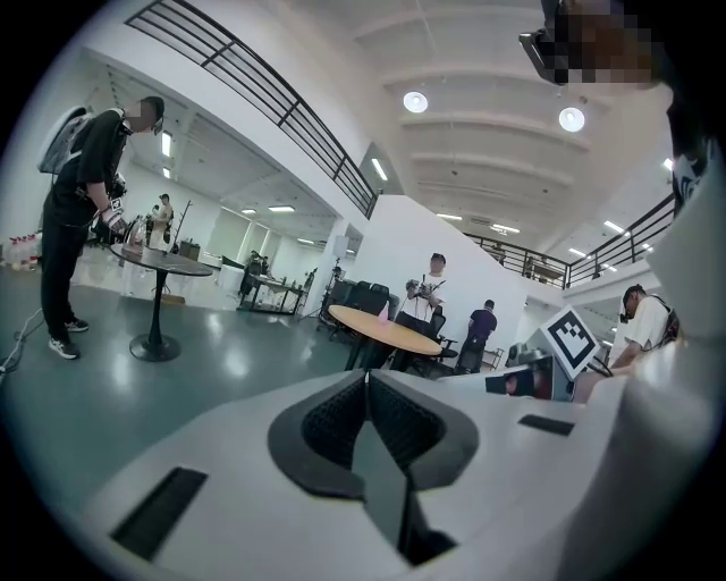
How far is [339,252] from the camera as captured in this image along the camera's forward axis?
9.866 ft

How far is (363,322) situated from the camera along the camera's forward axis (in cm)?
118.5

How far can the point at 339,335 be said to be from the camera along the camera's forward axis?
3021 mm

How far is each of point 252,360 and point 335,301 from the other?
6.549ft

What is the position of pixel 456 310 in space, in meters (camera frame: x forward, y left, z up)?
(3.114, -1.833, -0.440)

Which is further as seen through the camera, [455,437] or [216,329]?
[216,329]

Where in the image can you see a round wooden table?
[385, 328]

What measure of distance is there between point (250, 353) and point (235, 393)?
0.588 meters

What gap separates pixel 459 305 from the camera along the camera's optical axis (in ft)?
10.232

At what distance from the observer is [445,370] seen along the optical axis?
9.272ft

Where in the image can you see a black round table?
[158, 264]

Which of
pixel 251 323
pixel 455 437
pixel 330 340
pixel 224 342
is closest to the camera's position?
pixel 455 437

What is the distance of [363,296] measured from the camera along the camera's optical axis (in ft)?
10.104

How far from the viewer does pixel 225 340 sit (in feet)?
4.651

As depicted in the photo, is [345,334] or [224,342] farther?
[345,334]

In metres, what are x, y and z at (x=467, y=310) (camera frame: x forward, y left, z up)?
(3.060, -2.061, -0.441)

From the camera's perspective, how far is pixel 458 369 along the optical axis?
271.5 cm

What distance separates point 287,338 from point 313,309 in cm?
139.7

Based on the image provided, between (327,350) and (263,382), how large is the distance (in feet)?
3.639
